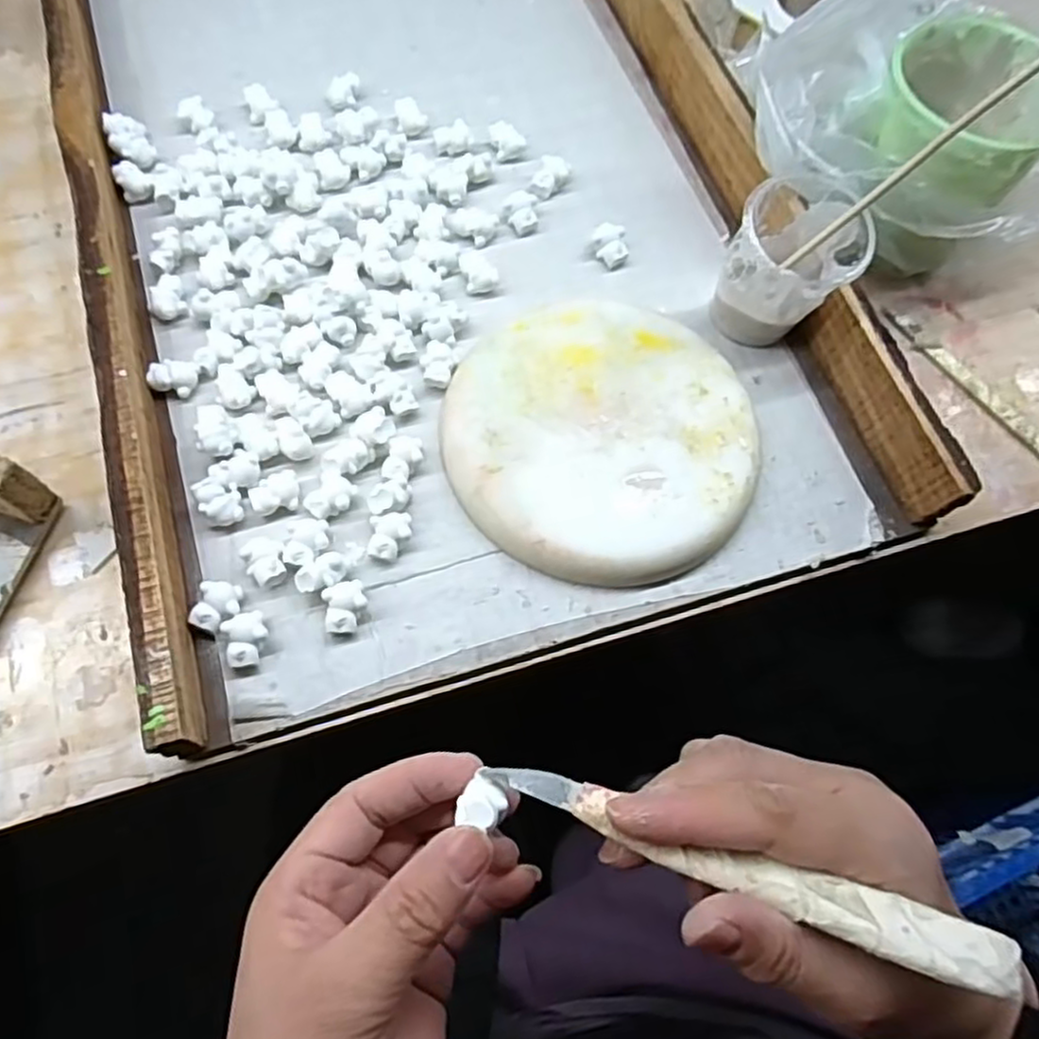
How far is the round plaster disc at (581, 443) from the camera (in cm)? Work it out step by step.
Edges: (439, 443), (761, 443)
Real size ≈ 17.0 cm
Size in the image = 761 − 439 = 322 px
Focal length ≈ 720 px
Distance from the camera = focal length × real size ÷ size in the image = 720 × 17.0 ÷ 322 = 38.0 cm
